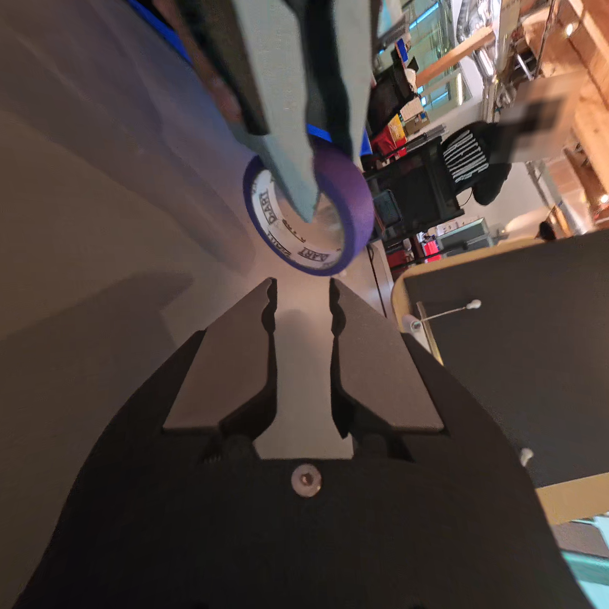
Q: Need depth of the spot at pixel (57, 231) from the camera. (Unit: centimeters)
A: 12.2 centimeters
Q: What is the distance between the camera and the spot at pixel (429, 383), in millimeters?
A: 74 millimeters
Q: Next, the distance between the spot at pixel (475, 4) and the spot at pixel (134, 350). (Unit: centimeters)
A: 790.0 centimeters
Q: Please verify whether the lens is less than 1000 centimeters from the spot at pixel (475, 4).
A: yes
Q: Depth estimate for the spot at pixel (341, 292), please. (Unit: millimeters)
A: 118 millimeters
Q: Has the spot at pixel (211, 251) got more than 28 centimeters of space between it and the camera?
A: no
